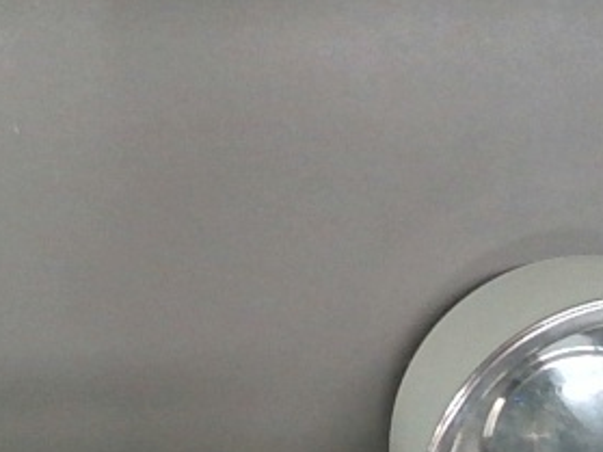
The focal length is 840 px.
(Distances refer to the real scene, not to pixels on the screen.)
d(the spot at pixel (273, 50), the spot at pixel (379, 113)) - 8.1cm
estimated 3D distance, the spot at pixel (597, 349) to the spot at pixel (1, 394) - 39.5cm
est. distance the spot at pixel (238, 219) to the spot at pixel (206, 193) - 2.8cm
